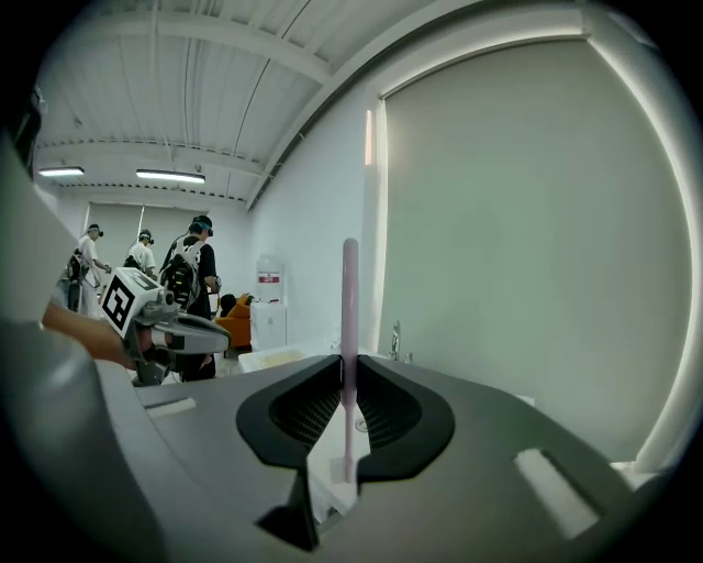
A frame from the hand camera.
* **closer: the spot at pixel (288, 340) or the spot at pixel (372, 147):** the spot at pixel (372, 147)
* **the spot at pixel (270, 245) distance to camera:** 2.04m
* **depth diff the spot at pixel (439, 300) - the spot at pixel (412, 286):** -0.10m
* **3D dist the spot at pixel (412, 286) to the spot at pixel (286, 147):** 2.18m
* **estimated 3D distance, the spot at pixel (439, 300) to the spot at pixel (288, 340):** 1.42m
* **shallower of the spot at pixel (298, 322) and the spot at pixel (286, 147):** the spot at pixel (298, 322)
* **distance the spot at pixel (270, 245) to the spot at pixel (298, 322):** 1.23m
